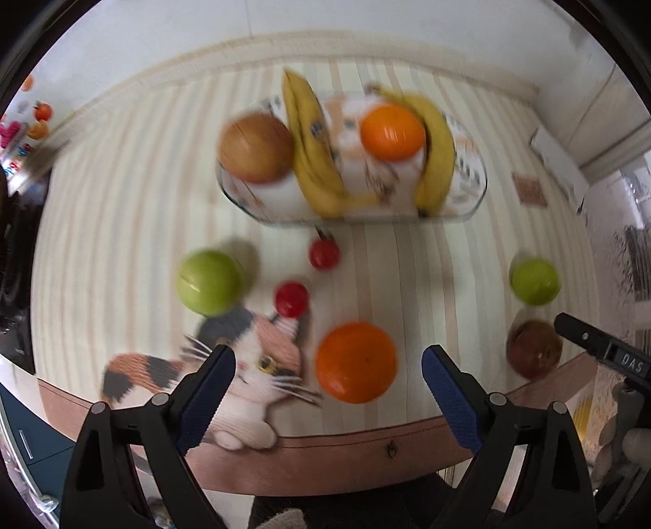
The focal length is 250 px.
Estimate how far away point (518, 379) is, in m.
0.211
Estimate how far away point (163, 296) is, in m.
0.209
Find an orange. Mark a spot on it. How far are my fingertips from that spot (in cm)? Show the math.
Where the fingertips would meet: pixel (326, 341), depth ~ 13.1 cm
Orange: pixel (356, 357), depth ~ 16.4 cm
Ahead = object depth - fingertip depth = 16.4 - 13.1 = 3.3 cm
Right of the fingertips ~ 2.0 cm
Down from the fingertips ~ 2.0 cm
Distance = sqrt(ahead**2 + right**2 + down**2) = sqrt(3.3**2 + 2.0**2 + 2.0**2) = 4.3 cm
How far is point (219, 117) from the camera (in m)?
0.247
